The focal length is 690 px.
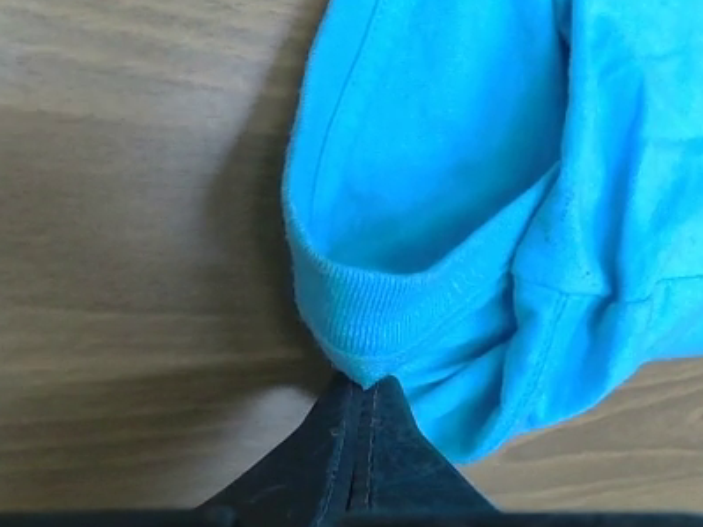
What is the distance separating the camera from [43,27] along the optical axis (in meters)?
0.129

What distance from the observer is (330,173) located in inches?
6.01

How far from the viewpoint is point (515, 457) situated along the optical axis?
200 mm

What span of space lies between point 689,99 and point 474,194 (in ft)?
0.244

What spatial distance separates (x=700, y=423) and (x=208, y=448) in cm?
18.6

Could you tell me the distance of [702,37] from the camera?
0.629 ft

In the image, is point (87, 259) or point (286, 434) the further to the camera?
point (286, 434)

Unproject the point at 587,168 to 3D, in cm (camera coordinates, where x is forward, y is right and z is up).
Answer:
(17.3, 6.0, 2.4)

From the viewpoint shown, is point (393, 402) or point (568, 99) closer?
point (393, 402)

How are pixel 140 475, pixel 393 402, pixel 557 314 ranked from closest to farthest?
pixel 393 402 < pixel 140 475 < pixel 557 314

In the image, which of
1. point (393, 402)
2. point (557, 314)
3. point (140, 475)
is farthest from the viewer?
point (557, 314)

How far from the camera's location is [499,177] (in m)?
0.170

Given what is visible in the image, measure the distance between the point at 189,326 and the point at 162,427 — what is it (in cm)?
2.2

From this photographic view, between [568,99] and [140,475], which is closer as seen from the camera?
[140,475]

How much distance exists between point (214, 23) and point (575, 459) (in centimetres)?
16.4

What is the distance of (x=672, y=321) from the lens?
192mm

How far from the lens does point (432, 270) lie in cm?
15.0

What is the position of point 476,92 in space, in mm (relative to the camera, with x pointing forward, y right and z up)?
(166, 30, 41)

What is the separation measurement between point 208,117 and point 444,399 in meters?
0.085

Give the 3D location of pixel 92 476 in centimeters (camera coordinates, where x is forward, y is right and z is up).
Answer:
(14.2, -5.3, -4.4)

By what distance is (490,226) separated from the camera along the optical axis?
162 mm

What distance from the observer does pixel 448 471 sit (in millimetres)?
88

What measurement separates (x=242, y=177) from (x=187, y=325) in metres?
0.033
